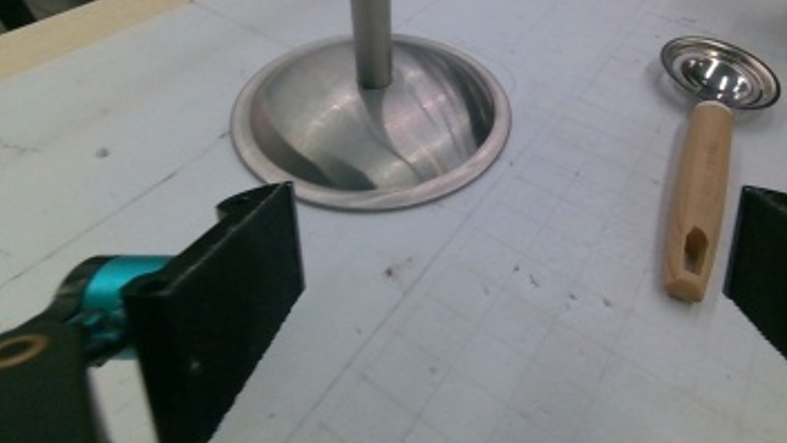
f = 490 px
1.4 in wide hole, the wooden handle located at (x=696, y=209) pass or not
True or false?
True.

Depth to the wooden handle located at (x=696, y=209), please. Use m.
~0.221 m.

